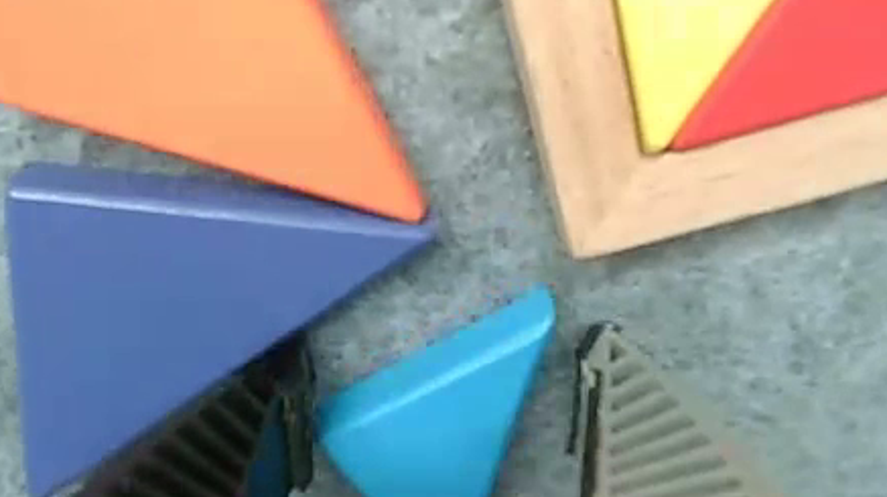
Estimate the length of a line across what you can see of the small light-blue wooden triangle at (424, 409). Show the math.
Physical size ≈ 2.1 cm
Opposite edges: (354, 383), (511, 443)
Apparent size = √((511 - 354)² + (443 - 383)²) = 168 px
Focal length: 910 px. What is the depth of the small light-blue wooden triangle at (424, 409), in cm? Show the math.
Depth = focal length · physical size / apparent size = 910 · 2.1 / 168 = 11.4 cm
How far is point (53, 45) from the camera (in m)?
0.091
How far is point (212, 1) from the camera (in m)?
0.089
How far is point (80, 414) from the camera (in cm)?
11.3
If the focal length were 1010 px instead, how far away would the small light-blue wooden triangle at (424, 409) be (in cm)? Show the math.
Depth = focal length · physical size / apparent size = 1010 · 2.1 / 168 = 12.6 cm
